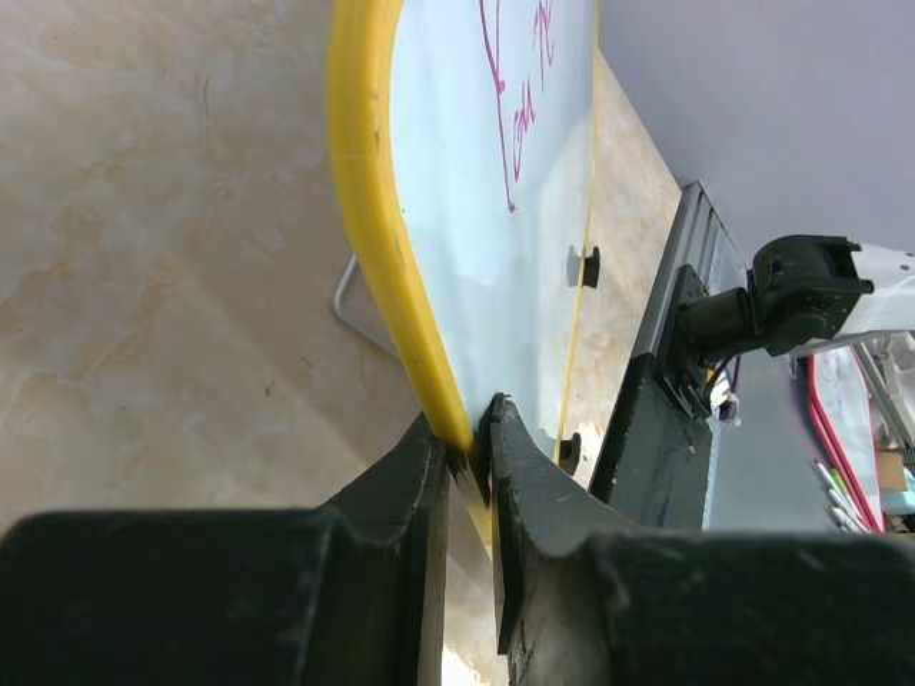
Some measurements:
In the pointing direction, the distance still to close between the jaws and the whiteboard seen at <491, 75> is 3.4 centimeters.
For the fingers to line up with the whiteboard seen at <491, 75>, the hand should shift 0.4 centimeters to the right.
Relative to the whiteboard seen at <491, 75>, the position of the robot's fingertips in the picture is lower.
